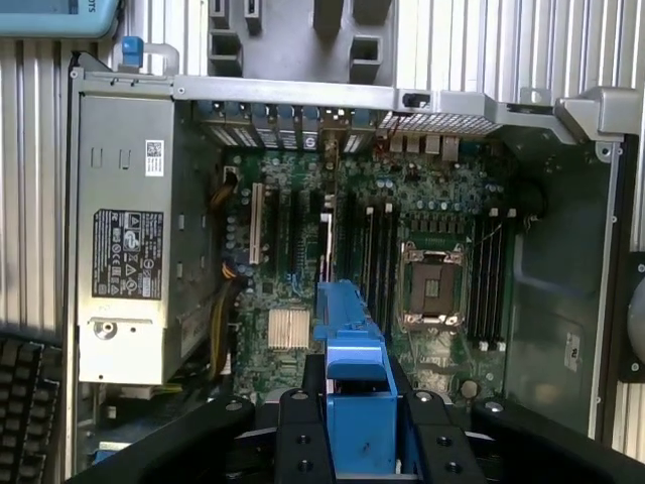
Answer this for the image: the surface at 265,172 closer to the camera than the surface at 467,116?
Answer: No.
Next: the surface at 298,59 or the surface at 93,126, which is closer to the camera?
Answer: The surface at 93,126, I think.
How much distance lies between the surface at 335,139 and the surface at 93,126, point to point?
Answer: 194mm
